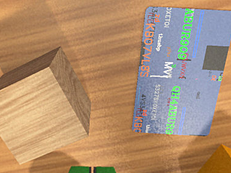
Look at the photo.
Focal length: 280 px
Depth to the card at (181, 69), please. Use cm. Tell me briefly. The card at (181, 69) has a depth from the camera of 18.7cm.
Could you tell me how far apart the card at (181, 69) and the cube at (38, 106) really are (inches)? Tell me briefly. Measured in 3D, the distance from the card at (181, 69) to the cube at (38, 106) is 3.7in.
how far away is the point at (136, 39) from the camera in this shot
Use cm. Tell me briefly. The distance between the lens and the point at (136, 39) is 17.9cm.
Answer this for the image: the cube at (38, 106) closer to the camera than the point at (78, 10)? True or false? True.
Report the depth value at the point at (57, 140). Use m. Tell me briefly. The point at (57, 140) appears at a camera distance of 0.153m.
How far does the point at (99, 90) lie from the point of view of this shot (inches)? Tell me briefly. The distance between the lens and the point at (99, 90) is 7.5in.
